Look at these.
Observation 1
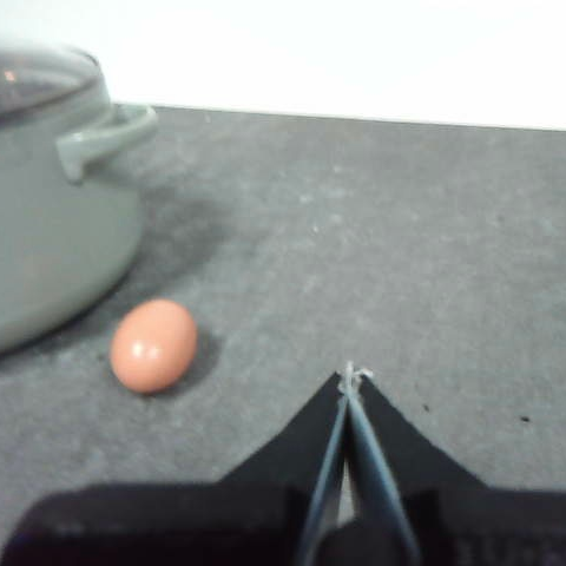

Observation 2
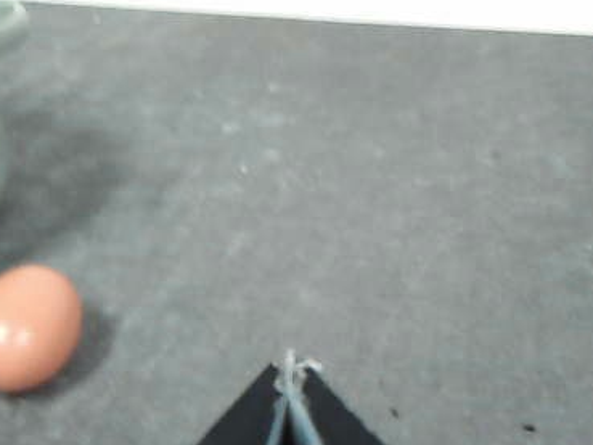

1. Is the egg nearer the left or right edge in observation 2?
Left
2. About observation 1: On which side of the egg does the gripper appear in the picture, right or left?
Right
